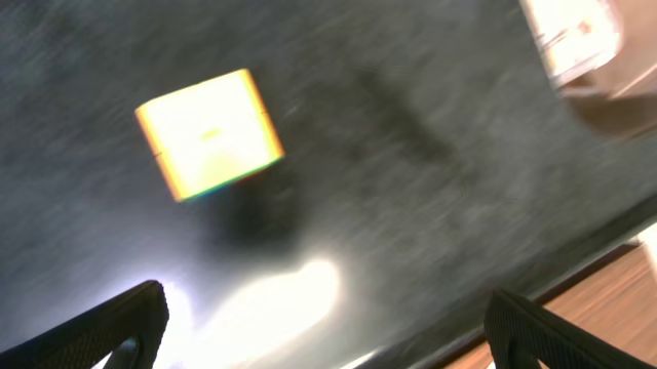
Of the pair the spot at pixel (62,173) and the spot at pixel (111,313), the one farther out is the spot at pixel (62,173).
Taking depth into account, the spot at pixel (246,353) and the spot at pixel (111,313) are 157 millimeters apart.
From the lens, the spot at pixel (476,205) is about 260 millimeters away.
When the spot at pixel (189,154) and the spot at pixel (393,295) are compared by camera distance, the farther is the spot at pixel (393,295).
